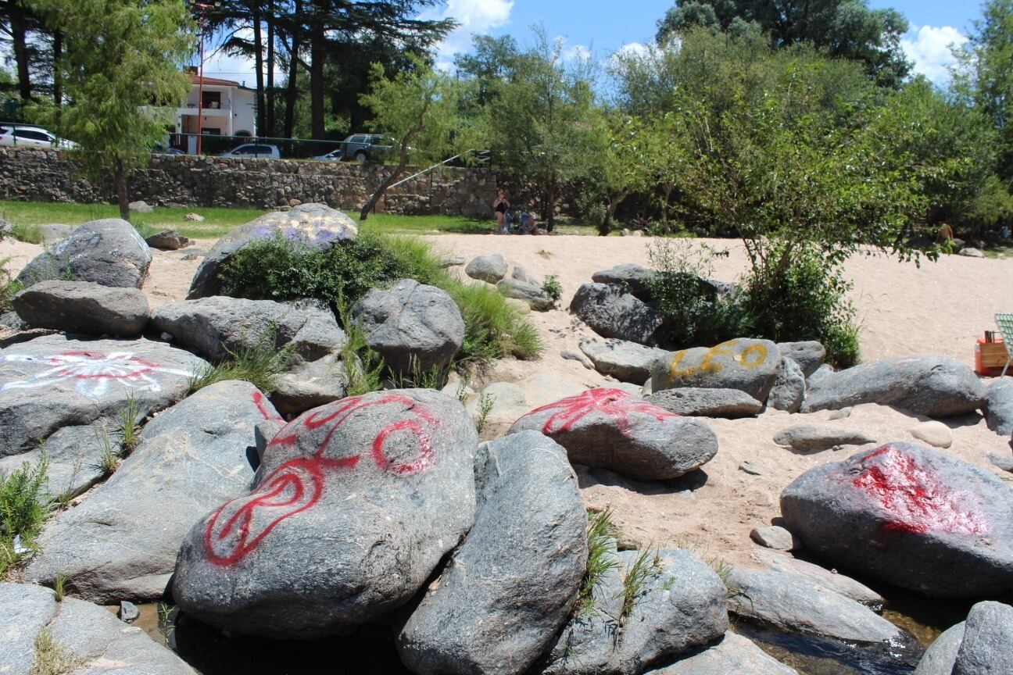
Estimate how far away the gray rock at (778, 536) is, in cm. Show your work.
Edges: (750, 532), (800, 543)
True span ≈ 36.4 cm
Span in pixels = √((800 - 750)² + (543 - 532)²) = 51 px
Focal length ≈ 850 px
Depth = focal length × true span / span in pixels = 850 × 36.4 / 51 = 606.7 cm
